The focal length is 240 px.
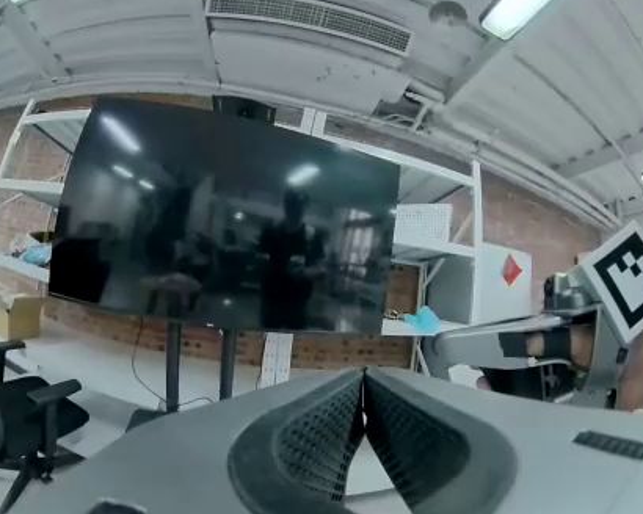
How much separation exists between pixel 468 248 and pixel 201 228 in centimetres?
121.4

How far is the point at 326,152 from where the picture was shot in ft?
2.77

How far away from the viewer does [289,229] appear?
800 millimetres

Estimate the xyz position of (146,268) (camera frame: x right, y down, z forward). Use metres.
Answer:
(-0.553, 0.035, 0.683)

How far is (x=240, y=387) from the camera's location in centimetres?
115.1

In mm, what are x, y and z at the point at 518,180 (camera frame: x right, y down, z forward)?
(2155, -875, 2024)

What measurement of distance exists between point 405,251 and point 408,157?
21.51 inches

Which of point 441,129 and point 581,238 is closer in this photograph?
point 441,129

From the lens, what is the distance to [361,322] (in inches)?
33.20

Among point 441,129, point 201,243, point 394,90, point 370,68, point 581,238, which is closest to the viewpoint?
point 201,243

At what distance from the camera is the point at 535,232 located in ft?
7.00

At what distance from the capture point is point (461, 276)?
1232 millimetres

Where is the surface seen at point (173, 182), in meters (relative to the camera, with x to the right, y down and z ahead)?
(-0.485, -0.238, 0.711)

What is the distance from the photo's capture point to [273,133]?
80.1 cm

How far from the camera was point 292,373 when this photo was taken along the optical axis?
4.600ft

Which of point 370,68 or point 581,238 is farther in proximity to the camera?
point 581,238

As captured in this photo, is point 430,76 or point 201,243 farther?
point 430,76

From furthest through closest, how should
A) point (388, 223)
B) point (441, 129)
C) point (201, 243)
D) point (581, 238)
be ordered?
1. point (581, 238)
2. point (441, 129)
3. point (388, 223)
4. point (201, 243)

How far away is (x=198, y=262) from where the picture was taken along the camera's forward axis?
0.72 meters

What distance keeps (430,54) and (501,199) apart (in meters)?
1.64

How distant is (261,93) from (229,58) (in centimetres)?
34.3

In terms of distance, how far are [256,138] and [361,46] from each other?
1095 mm

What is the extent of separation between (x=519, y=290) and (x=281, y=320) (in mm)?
1459
